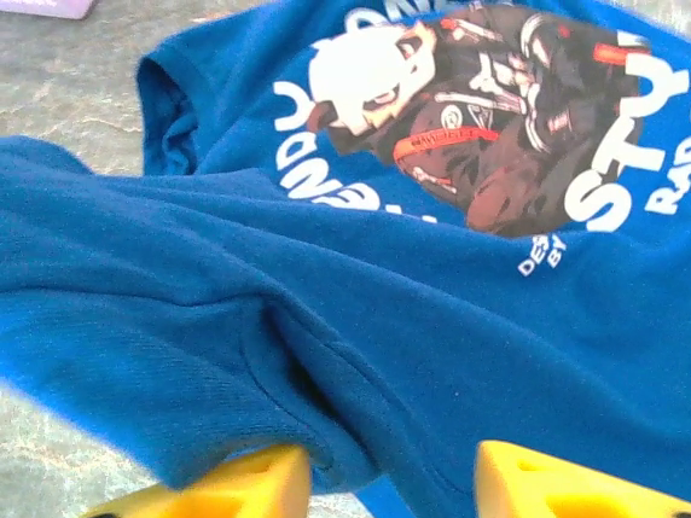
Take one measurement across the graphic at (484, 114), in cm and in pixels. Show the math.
Real span ≈ 16.7 cm
Edge pixels: (309, 69), (598, 144)
Apparent span = √((598 − 309)² + (144 − 69)²) = 299 px
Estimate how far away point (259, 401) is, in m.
0.08
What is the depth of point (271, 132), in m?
0.28
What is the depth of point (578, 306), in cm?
20.4
